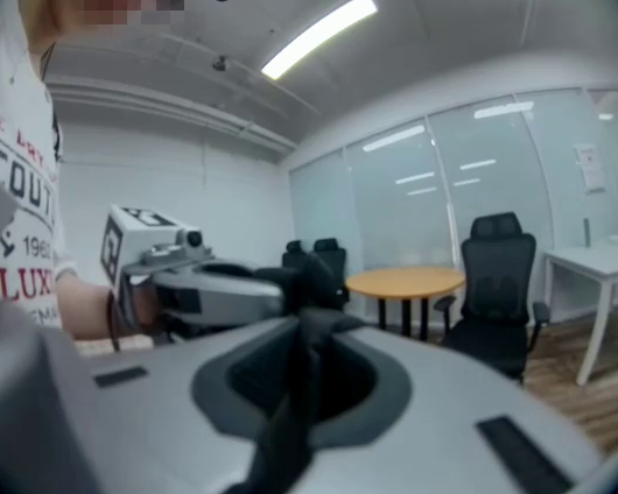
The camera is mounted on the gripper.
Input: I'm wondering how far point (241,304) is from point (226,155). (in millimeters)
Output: 2738 millimeters
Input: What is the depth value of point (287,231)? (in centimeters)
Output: 282.3 centimeters
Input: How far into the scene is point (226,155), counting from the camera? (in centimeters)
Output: 219.7 centimeters
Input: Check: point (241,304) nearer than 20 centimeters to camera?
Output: yes
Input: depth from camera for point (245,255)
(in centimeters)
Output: 228.3 centimeters
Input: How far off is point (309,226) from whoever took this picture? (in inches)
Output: 102.2 inches
